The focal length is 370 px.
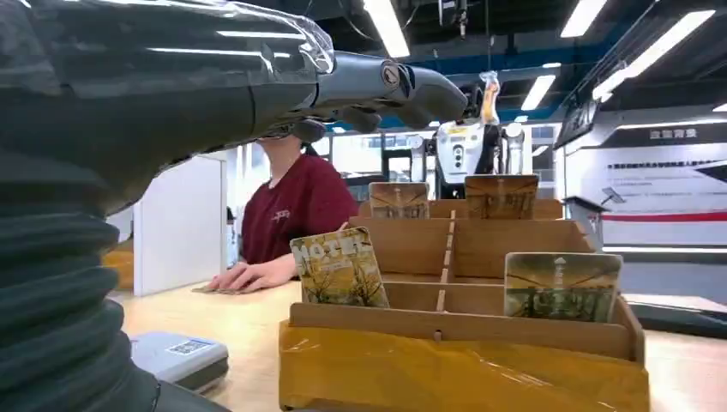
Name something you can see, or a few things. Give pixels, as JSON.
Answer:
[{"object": "landscape card", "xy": [561, 285]}]

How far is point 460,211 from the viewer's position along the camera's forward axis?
0.338 metres
